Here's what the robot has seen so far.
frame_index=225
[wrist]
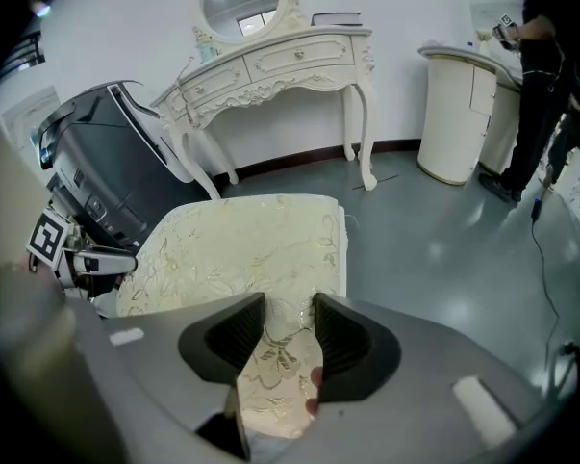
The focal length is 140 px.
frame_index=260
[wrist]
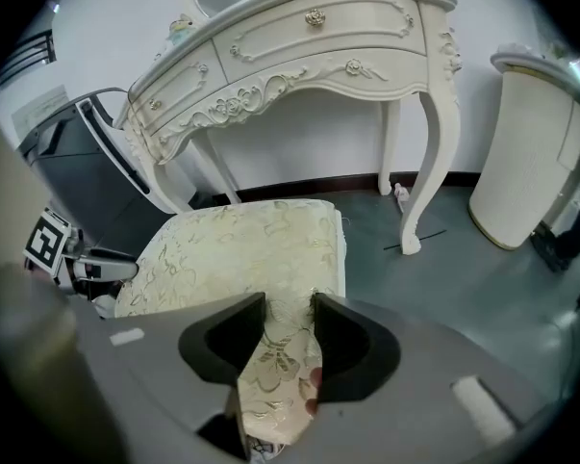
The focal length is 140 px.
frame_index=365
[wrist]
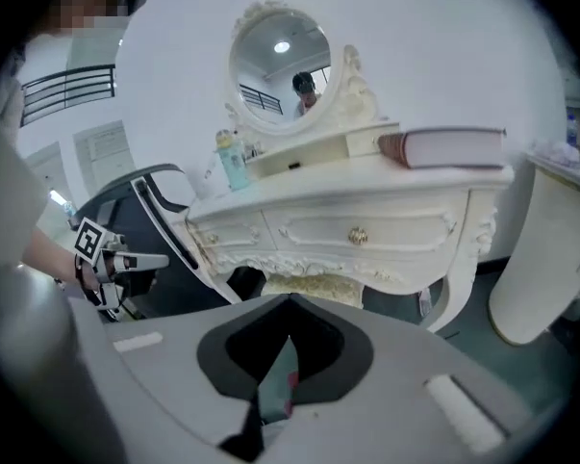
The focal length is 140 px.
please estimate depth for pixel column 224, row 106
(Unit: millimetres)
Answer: Roughly 552 mm.
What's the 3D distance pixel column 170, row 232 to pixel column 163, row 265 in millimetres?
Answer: Roughly 588 mm.
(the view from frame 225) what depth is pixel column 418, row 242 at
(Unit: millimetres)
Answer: Roughly 495 mm.
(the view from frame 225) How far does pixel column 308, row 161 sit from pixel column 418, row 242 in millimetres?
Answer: Roughly 918 mm.
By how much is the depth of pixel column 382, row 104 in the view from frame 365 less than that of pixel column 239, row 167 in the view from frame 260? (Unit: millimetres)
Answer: 467 mm.
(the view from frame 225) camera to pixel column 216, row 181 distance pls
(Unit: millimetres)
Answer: Roughly 1148 mm.
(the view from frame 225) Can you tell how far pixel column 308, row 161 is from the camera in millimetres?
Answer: Roughly 1062 mm.
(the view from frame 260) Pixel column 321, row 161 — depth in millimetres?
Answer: Roughly 712 mm.
